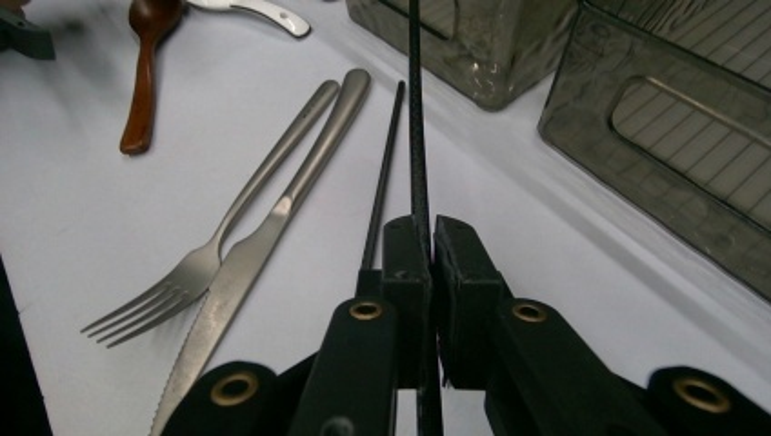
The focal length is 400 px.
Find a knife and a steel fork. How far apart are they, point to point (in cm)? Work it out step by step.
Knife: pixel (248, 257), depth ≈ 19.6 cm
Steel fork: pixel (180, 287), depth ≈ 19.1 cm
Gap across the image ≈ 3.5 cm
Depth gap = 19.6 - 19.1 = 0.5 cm
Distance = sqrt(gap across the image^2 + depth gap^2) = sqrt(3.5^2 + 0.5^2) = 3.5 cm
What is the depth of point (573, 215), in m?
0.19
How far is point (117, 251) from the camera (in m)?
0.21
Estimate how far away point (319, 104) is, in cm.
24.7
